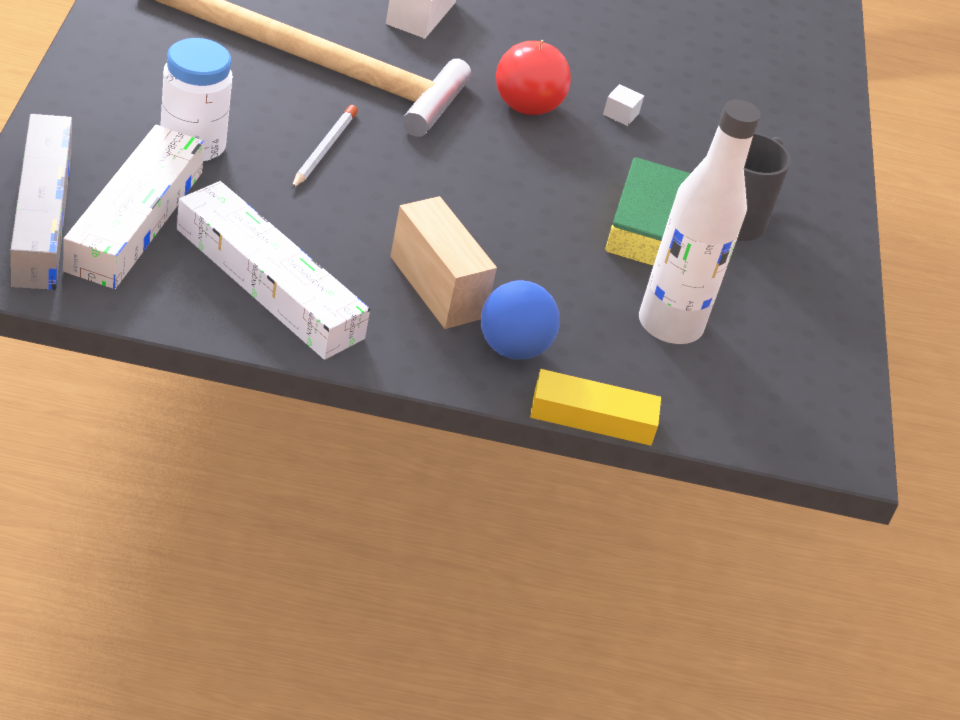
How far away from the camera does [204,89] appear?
154.7 cm

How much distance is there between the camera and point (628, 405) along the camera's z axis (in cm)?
143.8

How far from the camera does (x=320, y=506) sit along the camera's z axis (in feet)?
7.09

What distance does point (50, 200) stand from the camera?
1.47 metres

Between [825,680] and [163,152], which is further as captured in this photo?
[825,680]

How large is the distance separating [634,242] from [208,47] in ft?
1.38

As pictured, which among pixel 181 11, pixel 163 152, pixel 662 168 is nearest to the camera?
pixel 163 152

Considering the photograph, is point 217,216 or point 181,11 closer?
point 217,216

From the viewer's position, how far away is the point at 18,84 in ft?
8.74

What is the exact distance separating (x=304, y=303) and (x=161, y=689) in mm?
671

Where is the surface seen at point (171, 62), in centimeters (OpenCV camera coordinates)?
(-27.2, -26.2, 154.0)

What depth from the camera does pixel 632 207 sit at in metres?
1.61

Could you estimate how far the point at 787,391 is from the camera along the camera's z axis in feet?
4.99

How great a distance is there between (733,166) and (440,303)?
274 millimetres

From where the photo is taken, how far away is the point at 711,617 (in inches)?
84.31

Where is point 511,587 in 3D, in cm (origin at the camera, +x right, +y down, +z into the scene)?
(3.8, 27.6, 212.1)

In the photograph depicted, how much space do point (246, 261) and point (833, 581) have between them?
1.05 metres

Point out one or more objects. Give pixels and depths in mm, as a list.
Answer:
- sponge (644, 210): 1610 mm
- ball (520, 320): 1442 mm
